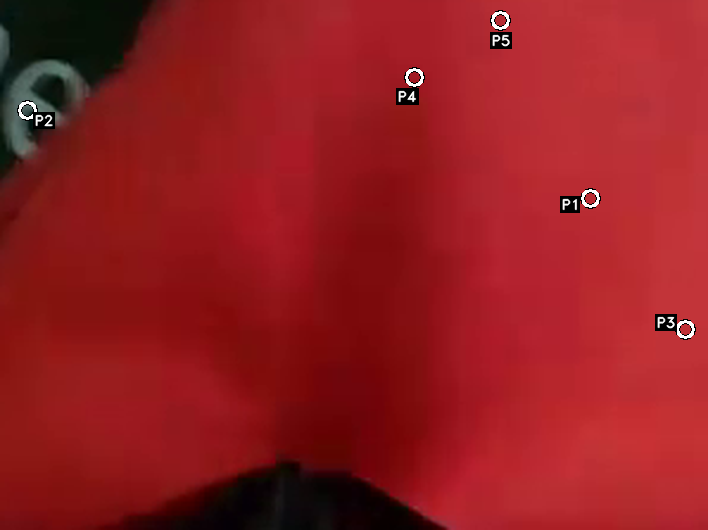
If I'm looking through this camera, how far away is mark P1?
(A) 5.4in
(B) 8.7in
(A)
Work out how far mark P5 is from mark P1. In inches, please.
1.0in
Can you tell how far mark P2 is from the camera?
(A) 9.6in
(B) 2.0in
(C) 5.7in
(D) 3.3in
(C)
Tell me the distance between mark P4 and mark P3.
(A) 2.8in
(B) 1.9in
(B)
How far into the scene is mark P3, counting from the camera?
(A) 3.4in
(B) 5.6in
(B)
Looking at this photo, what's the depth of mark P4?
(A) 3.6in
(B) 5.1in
(B)
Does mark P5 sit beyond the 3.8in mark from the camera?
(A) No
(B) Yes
(B)
